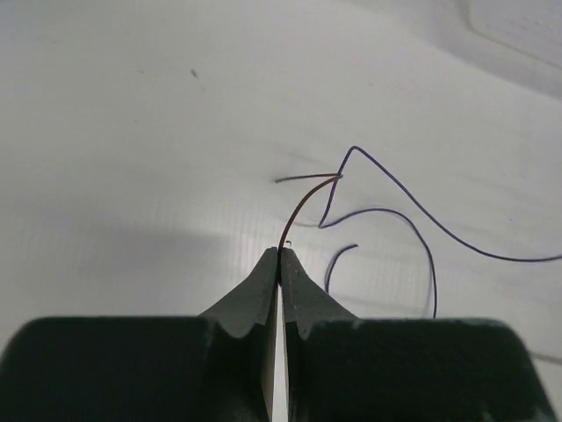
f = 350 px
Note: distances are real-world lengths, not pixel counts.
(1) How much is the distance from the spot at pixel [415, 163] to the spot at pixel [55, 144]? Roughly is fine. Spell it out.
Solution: Twenty-six centimetres.
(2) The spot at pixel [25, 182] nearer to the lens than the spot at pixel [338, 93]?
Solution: Yes.
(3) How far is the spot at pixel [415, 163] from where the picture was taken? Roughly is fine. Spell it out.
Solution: Twenty-seven centimetres.
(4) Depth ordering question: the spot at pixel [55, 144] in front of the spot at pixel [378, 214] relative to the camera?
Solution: Yes.
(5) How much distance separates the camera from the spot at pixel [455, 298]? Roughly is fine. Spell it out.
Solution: Twenty-eight centimetres.
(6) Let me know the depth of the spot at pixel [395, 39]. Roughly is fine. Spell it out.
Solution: Twenty-seven centimetres.
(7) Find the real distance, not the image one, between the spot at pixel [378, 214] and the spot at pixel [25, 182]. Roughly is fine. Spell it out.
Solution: Twenty-three centimetres.
